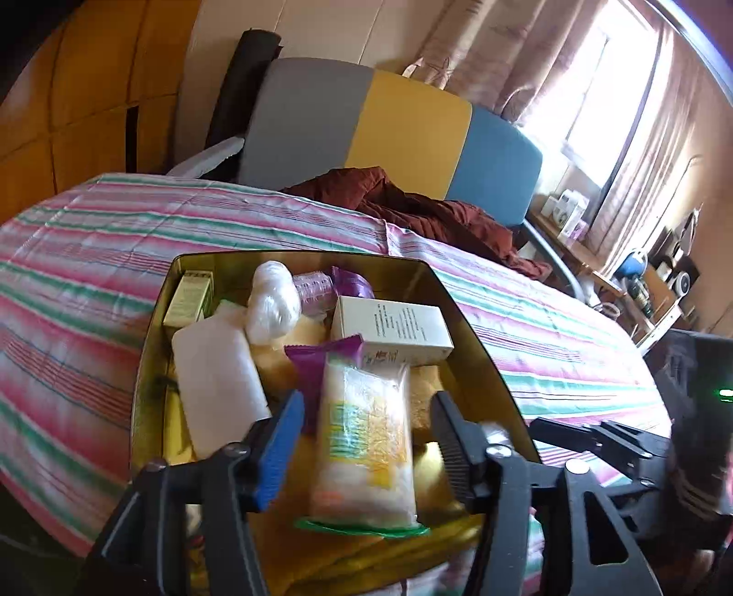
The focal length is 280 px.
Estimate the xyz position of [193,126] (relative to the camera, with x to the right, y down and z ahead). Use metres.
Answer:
(-0.796, -0.904, 0.891)

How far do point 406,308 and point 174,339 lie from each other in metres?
0.19

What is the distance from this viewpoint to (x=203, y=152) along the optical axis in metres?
0.61

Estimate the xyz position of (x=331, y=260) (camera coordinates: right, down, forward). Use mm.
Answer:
(-34, -63, 287)

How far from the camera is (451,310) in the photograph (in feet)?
0.91

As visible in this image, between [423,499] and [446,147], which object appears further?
[446,147]

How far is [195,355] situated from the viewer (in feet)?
0.54

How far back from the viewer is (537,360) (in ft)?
1.17

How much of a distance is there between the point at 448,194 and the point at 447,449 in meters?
1.01

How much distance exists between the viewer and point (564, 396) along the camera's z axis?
0.32 meters

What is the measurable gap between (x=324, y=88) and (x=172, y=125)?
775 mm

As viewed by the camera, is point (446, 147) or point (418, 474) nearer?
point (418, 474)

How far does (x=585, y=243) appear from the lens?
1262 millimetres

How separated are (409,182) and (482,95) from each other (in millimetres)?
548

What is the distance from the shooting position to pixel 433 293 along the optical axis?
305 millimetres

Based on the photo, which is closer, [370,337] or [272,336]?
[272,336]

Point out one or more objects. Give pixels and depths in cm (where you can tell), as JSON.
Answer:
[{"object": "purple wrapper", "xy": [316, 361], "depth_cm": 18.0}, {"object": "dark red cloth", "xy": [412, 206], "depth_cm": 60.1}, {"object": "cluttered shelf", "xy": [642, 274]}, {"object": "white bottle", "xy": [215, 375], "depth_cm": 16.1}, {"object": "white box", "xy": [393, 325], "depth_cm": 22.9}, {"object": "clear cotton packet", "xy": [366, 440]}]

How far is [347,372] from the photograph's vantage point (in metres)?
0.17
